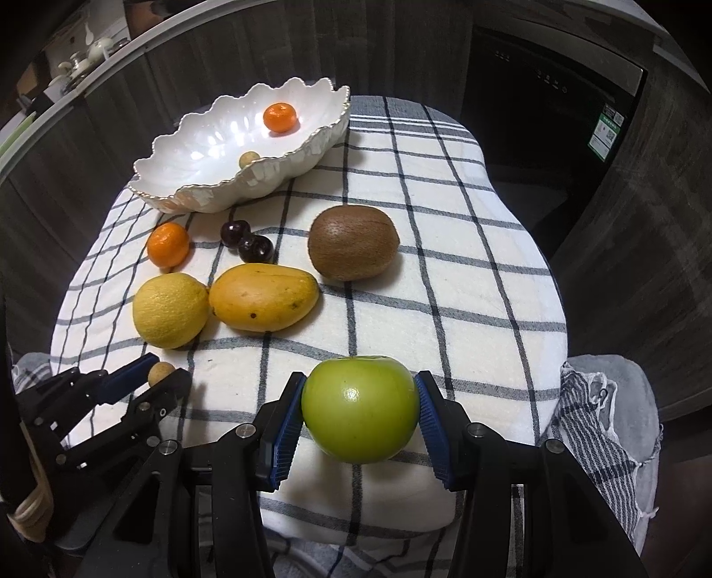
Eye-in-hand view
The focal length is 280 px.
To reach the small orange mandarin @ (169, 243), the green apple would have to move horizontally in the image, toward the left.
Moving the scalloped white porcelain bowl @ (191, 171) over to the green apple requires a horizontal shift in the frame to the right.
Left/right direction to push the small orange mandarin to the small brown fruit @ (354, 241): right.
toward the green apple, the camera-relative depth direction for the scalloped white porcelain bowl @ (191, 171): closer
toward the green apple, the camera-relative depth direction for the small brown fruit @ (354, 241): closer
